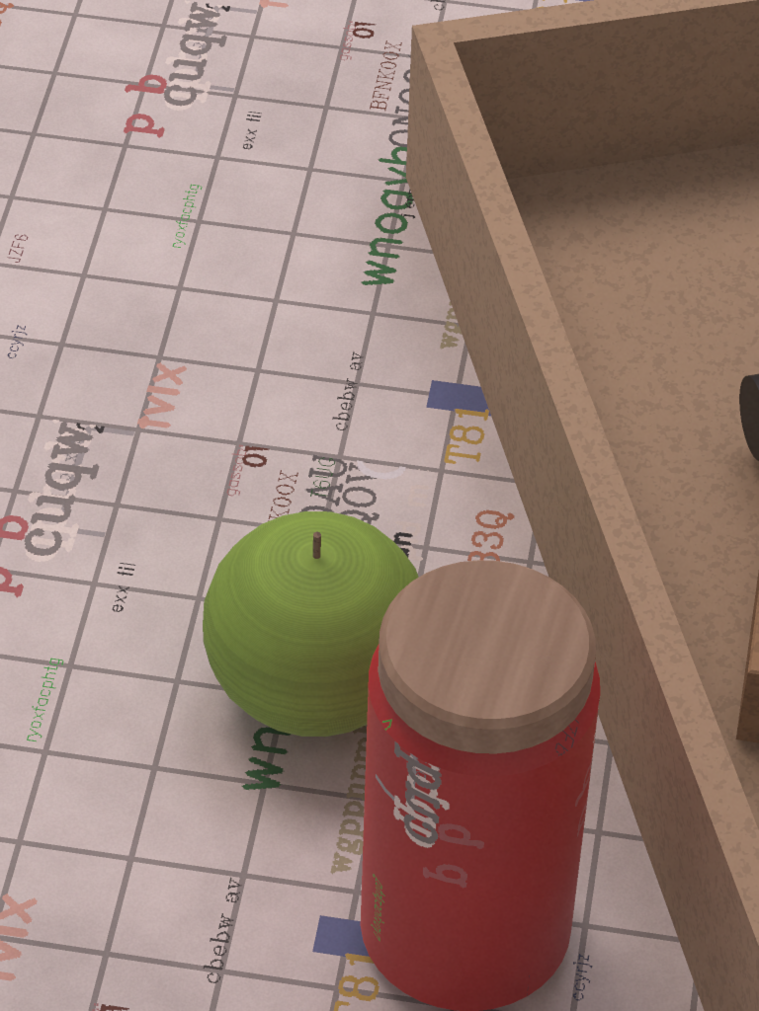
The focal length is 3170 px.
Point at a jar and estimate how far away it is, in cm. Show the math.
Pixel: (476, 783)
Endpoints: (365, 781), (588, 789)
Size in the image = sqrt((588 - 365)^2 + (789 - 781)^2) = 223 px
Real size: about 6.4 cm
Distance from the camera = focal length * real size / size in the image = 3170 * 6.4 / 223 = 91.0 cm
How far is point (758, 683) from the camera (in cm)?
101.0
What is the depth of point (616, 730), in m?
1.022
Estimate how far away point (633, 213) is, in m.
1.197
